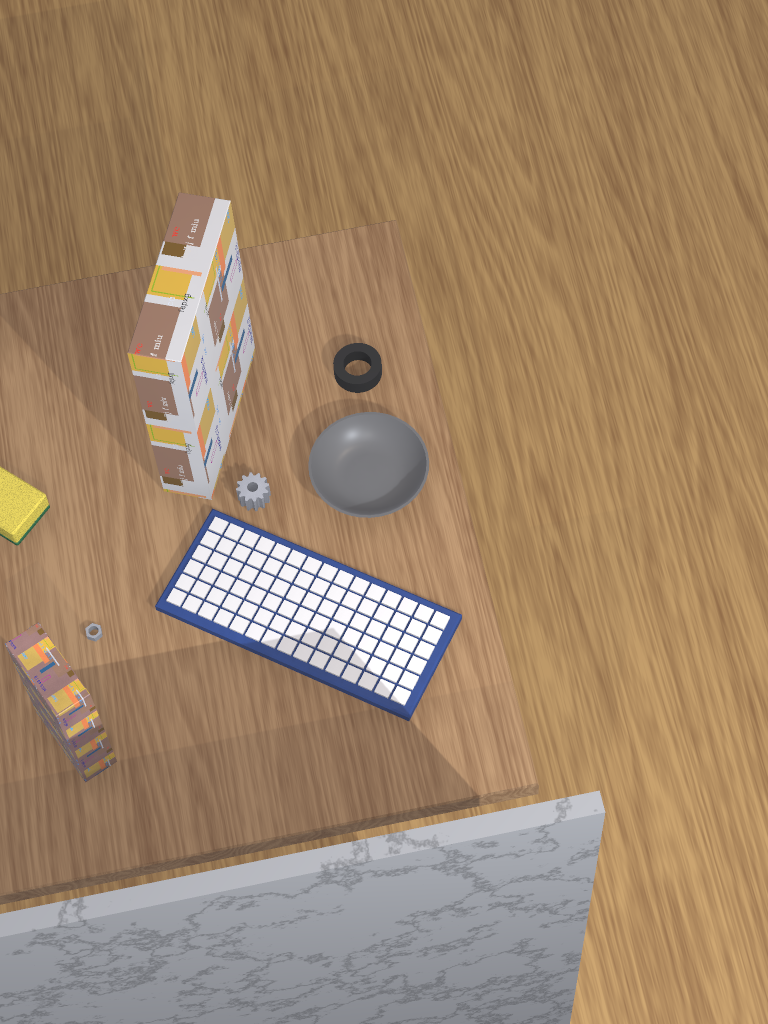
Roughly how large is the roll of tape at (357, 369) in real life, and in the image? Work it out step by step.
Actual size: about 5.8 cm
Edges: (357, 343), (357, 392)
Apparent size = 392 - 343 = 49 px
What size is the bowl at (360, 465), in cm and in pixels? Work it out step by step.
Actual size: about 13.1 cm
Edges: (308, 465), (428, 465)
Apparent size = 428 - 308 = 120 px
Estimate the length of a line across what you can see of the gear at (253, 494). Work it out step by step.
Actual size: about 4.0 cm
Edges: (249, 474), (257, 509)
Apparent size = sqrt((257 - 249)^2 + (509 - 474)^2) = 36 px
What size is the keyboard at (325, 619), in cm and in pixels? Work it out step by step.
Actual size: about 30.3 cm
Edges: (183, 557), (436, 668)
Apparent size = sqrt((436 - 183)^2 + (668 - 557)^2) = 276 px
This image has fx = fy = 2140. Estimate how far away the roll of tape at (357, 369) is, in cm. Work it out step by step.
Distance from the camera = focal length * actual size / apparent size = 2140 * 5.8 / 49 = 253.3 cm
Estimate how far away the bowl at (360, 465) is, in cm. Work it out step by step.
Distance from the camera = focal length * actual size / apparent size = 2140 * 13.1 / 120 = 233.6 cm
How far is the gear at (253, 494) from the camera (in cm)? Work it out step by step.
Distance from the camera = focal length * actual size / apparent size = 2140 * 4.0 / 36 = 237.8 cm
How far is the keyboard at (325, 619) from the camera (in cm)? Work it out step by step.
Distance from the camera = focal length * actual size / apparent size = 2140 * 30.3 / 276 = 234.9 cm
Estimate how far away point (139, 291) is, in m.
2.490
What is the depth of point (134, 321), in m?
2.471
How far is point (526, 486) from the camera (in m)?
3.121
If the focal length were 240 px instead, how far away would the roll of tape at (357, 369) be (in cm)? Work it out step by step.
Distance from the camera = focal length * actual size / apparent size = 240 * 5.8 / 49 = 28.4 cm
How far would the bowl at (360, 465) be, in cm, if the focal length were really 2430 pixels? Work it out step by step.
Distance from the camera = focal length * actual size / apparent size = 2430 * 13.1 / 120 = 265.3 cm
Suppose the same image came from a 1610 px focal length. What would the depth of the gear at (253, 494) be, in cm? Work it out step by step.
Distance from the camera = focal length * actual size / apparent size = 1610 * 4.0 / 36 = 178.9 cm
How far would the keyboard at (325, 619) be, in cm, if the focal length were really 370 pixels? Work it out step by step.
Distance from the camera = focal length * actual size / apparent size = 370 * 30.3 / 276 = 40.6 cm
